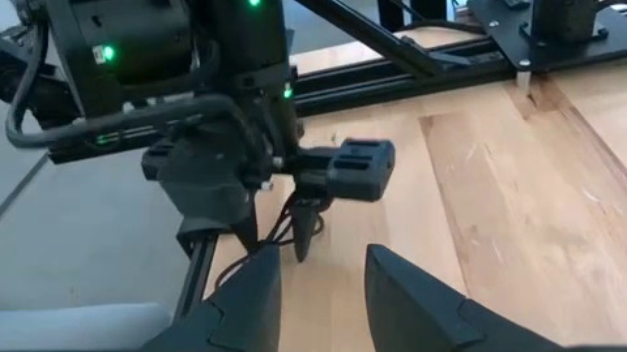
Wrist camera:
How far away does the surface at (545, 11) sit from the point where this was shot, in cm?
44

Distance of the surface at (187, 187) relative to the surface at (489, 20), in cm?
45

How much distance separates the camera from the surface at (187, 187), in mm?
226

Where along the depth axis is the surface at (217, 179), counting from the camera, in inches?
9

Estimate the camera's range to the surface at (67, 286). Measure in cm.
153

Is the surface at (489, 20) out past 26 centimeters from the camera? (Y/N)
Y

